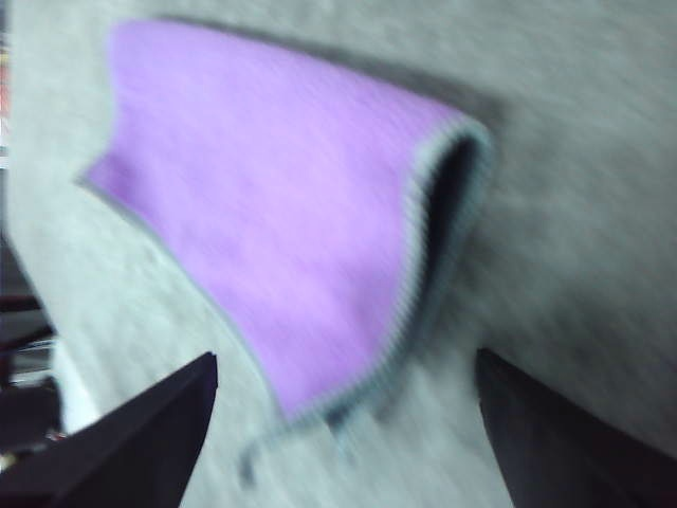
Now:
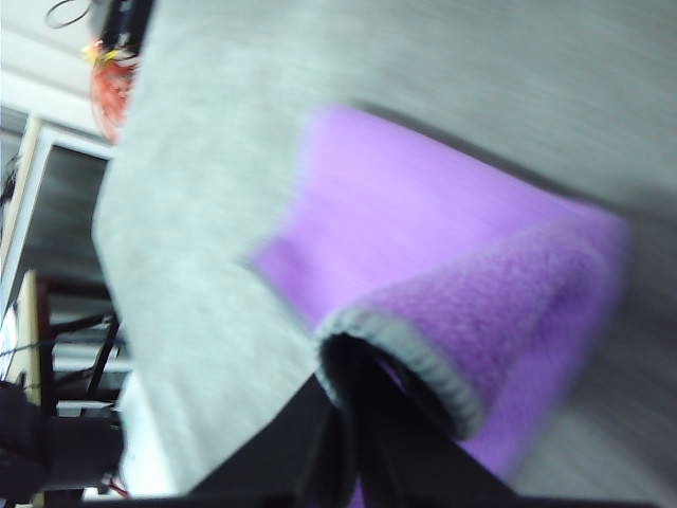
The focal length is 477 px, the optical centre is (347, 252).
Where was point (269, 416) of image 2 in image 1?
[143, 314]
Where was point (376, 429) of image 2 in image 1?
on the gripper
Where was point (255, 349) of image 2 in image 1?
[125, 266]
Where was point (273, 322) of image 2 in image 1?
[132, 237]
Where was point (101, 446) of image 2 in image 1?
[38, 406]
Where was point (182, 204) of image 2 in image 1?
[58, 170]
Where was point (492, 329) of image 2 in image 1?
moved
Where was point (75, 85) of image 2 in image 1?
out of view
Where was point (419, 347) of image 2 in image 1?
moved
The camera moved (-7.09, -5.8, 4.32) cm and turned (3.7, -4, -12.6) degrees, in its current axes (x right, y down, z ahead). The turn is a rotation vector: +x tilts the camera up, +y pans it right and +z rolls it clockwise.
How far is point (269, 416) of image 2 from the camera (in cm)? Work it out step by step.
In image 1: (143, 314)
Lens distortion: small
With the camera's turn undone = (143, 314) rotated by (-3.7, 4, 12.6) degrees = (168, 302)
Disparity in y = 302 − 416 = -114 px
Pixels from centre = 302 − 252 = 50 px
Depth = (focal length × move down − pixels from centre × move ahead) / disparity = (477 × (-5.8) − 50 × 4.32) / (-114) = (-2766.6 − 216) / (-114) = -2982.6 / (-114) = 26.2 cm
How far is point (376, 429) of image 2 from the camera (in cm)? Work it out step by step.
In image 1: it moves with the camera, so can't triangulate
Depth ≈ 8.5 cm
